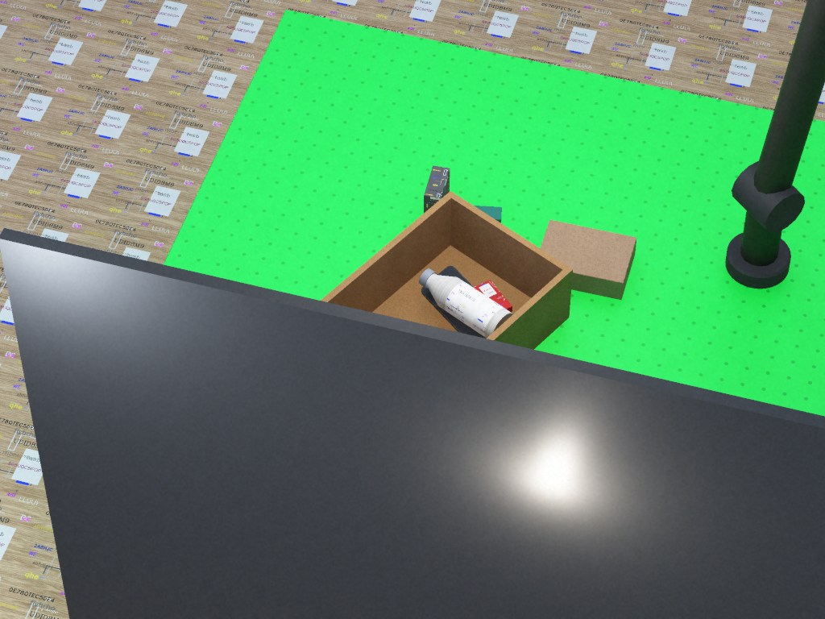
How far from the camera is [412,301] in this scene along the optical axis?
4145mm

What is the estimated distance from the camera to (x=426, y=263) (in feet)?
13.758

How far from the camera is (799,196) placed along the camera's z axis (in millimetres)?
4036

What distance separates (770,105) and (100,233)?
4.759 ft

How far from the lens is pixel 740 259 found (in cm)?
416.4

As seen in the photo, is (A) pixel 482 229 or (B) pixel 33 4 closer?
(A) pixel 482 229

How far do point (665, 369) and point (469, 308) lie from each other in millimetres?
336

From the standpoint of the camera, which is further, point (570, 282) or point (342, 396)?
point (570, 282)

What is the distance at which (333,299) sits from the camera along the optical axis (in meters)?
4.000

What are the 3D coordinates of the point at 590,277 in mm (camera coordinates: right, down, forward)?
(294, -52, 4130)

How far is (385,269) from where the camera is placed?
408.8 cm

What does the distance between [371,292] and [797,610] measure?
3.065ft

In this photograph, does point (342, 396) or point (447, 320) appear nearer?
point (342, 396)

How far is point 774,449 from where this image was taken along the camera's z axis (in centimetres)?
329.6

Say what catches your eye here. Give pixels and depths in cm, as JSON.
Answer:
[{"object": "box", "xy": [592, 257], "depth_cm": 415.4}]

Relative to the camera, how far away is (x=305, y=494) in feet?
12.113

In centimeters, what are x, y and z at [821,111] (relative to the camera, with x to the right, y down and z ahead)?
(87.2, -42.2, 535.2)

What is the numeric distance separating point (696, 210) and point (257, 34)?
1537 mm
